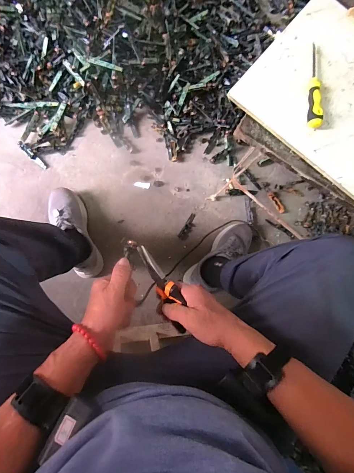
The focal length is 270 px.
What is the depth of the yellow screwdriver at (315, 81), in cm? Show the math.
Edge pixels: (315, 44), (314, 130)
Physical span parallel to the image plane ≈ 14.4 cm
Span in pixels = sqrt((315 - 314)^2 + (130 - 44)^2) = 86 px
Depth = focal length * physical span / span in pixels = 270 * 14.4 / 86 = 45.2 cm
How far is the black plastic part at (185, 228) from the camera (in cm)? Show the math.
Edge pixels: (195, 214), (179, 239)
Physical span parallel to the image plane ≈ 9.6 cm
Span in pixels = sqrt((195 - 179)^2 + (239 - 214)^2) = 30 px
Depth = focal length * physical span / span in pixels = 270 * 9.6 / 30 = 86.4 cm
